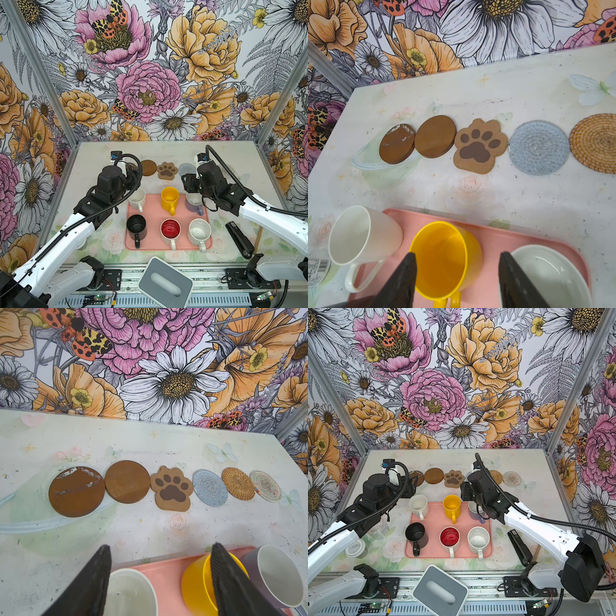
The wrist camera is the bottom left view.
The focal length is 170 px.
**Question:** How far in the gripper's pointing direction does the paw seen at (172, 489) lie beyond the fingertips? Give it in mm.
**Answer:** around 302 mm

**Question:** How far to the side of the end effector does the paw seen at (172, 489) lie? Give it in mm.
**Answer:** 31 mm right

